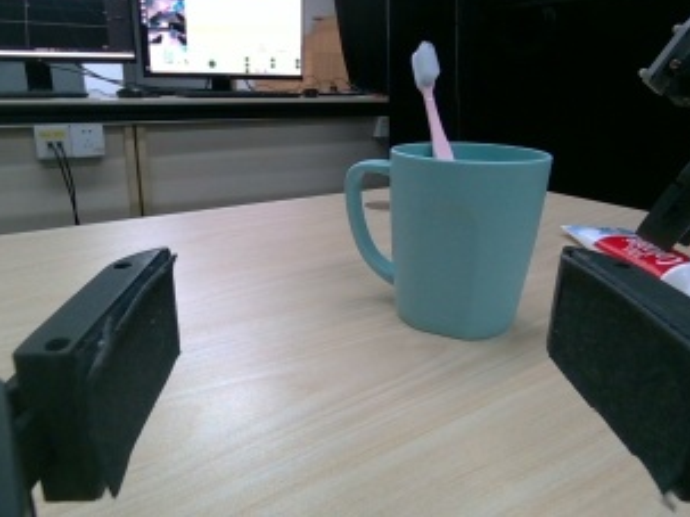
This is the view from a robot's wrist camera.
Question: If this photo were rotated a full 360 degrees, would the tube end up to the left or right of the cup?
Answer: right

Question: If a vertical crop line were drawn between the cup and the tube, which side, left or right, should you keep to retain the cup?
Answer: left

